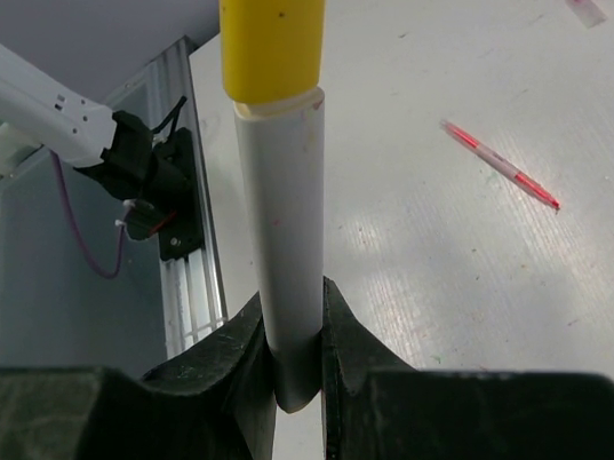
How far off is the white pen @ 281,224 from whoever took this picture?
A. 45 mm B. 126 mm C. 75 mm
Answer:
C
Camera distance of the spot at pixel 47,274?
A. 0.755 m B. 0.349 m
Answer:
A
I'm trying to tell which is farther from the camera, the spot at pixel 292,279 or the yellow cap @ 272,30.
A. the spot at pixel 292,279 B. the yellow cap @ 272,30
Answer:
A
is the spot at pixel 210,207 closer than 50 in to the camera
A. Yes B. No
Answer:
A
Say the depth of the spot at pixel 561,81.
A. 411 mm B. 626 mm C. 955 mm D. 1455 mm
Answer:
A
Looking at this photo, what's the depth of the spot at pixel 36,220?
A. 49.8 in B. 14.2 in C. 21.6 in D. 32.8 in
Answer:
D
